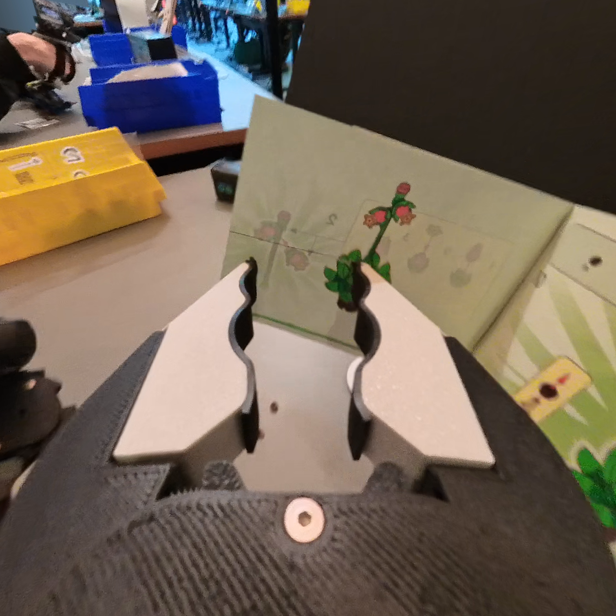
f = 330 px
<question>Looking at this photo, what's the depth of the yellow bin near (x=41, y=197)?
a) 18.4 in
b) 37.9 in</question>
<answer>a)</answer>
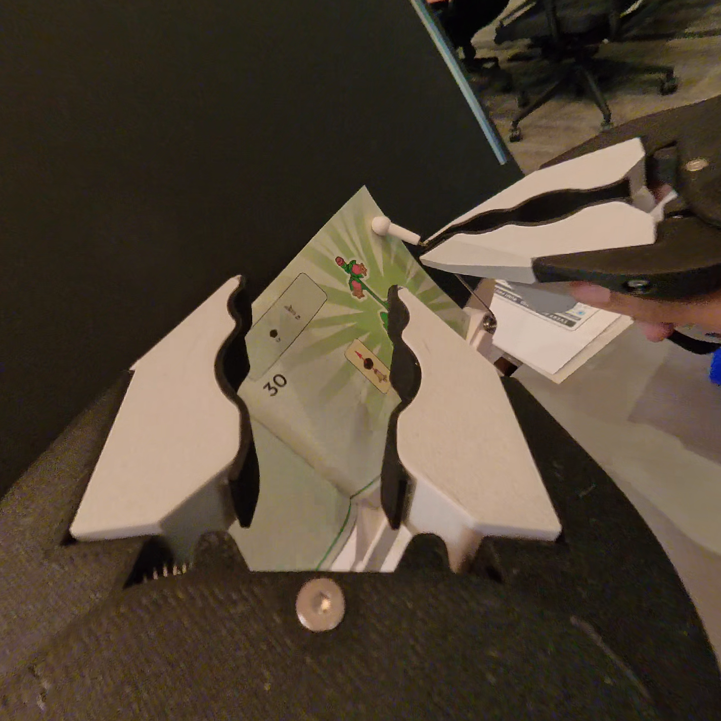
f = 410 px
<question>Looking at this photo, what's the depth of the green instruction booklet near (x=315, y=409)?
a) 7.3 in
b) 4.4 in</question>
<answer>a)</answer>
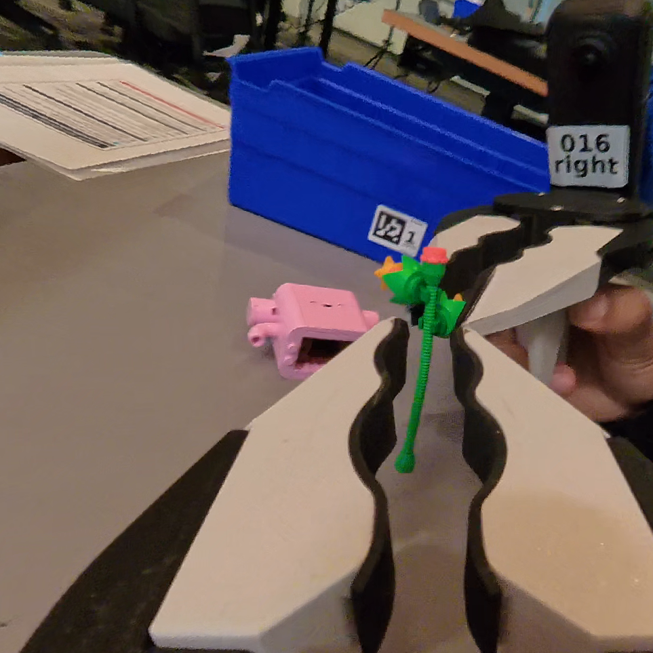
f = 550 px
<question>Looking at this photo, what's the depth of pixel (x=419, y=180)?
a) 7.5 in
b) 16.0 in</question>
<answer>b)</answer>
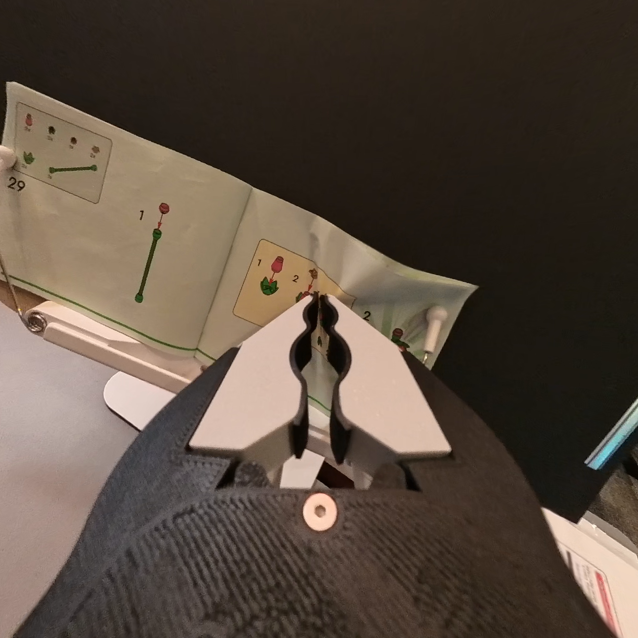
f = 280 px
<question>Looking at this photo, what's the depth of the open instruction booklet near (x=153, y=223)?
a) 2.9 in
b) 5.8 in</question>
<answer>b)</answer>
